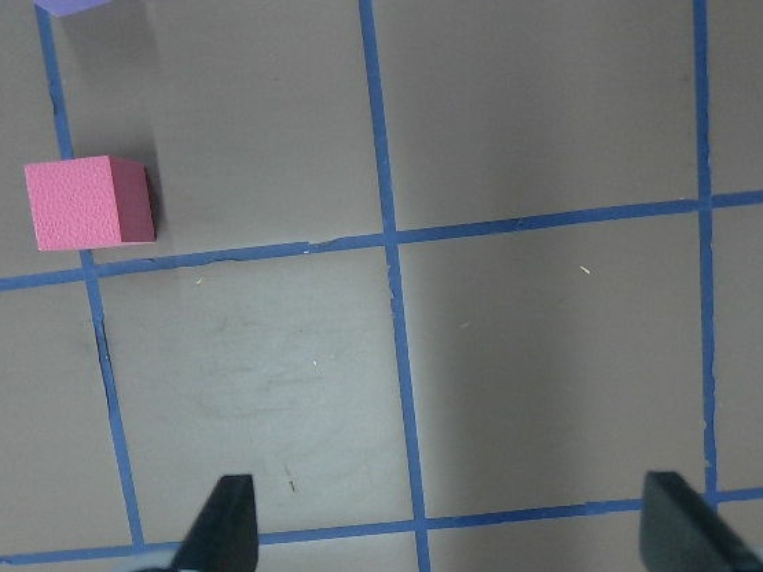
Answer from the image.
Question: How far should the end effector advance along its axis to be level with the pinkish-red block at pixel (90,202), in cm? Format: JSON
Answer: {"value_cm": 29.8}

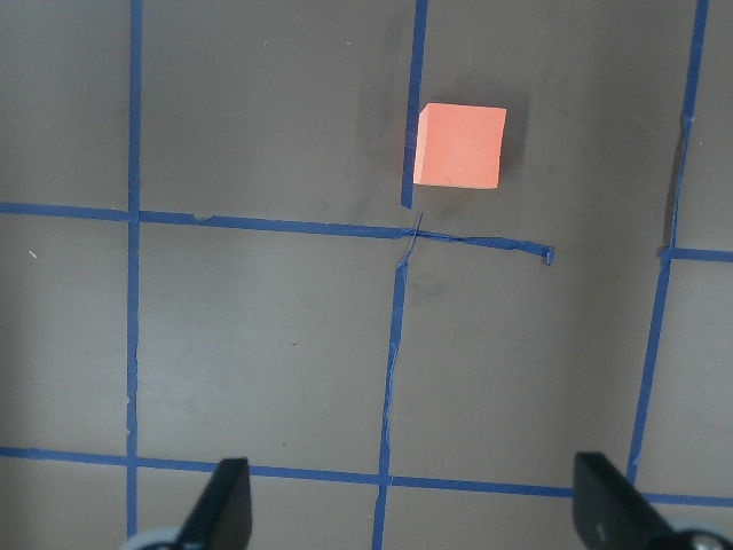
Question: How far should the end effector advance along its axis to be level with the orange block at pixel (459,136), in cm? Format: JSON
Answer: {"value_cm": 26.5}

